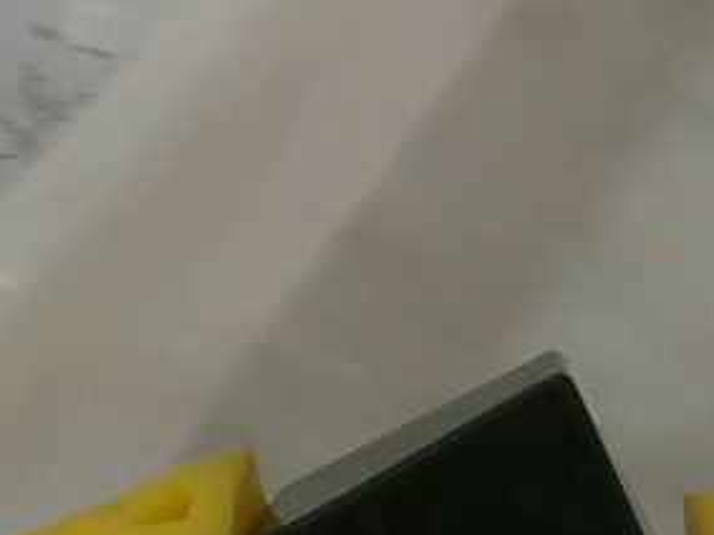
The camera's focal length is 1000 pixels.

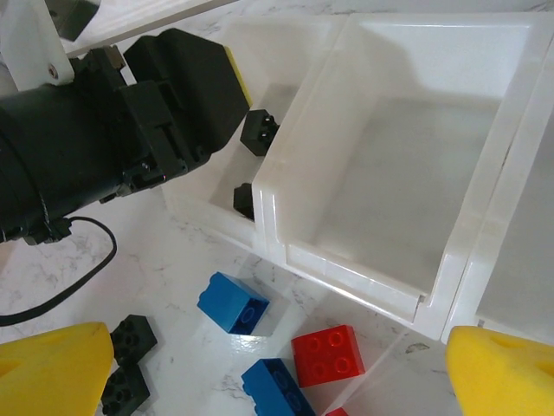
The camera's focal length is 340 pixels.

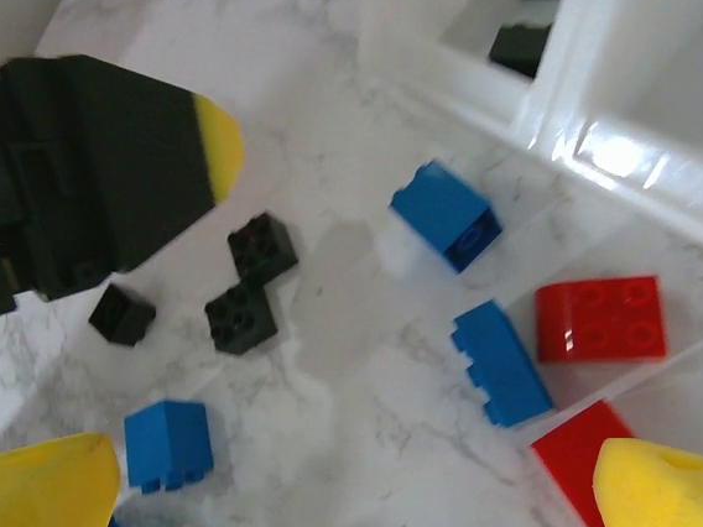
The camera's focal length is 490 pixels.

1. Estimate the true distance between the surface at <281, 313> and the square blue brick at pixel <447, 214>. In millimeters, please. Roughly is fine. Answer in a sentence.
The estimated distance from the square blue brick at pixel <447, 214> to the surface at <281, 313> is 117 mm.
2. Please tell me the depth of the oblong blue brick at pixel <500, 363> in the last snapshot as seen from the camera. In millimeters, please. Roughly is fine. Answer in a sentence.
The oblong blue brick at pixel <500, 363> in the last snapshot has a depth from the camera of 189 mm.
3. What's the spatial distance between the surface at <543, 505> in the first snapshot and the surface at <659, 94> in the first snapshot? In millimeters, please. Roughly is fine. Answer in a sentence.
The Euclidean distance from the surface at <543, 505> in the first snapshot to the surface at <659, 94> in the first snapshot measures 109 mm.
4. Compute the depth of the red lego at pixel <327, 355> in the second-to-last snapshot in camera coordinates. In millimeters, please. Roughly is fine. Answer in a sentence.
The camera is separated from the red lego at pixel <327, 355> in the second-to-last snapshot by 220 mm.
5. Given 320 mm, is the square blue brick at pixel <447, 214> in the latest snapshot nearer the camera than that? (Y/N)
Y
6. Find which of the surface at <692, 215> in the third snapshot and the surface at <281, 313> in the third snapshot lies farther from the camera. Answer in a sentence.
Of the surface at <692, 215> in the third snapshot and the surface at <281, 313> in the third snapshot, the one with the larger depth is the surface at <281, 313> in the third snapshot.
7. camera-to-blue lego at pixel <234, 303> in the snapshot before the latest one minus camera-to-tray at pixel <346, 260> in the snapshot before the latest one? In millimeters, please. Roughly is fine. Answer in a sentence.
From the viewpoint, the blue lego at pixel <234, 303> in the snapshot before the latest one is farther than the tray at pixel <346, 260> in the snapshot before the latest one by approximately 36 mm.
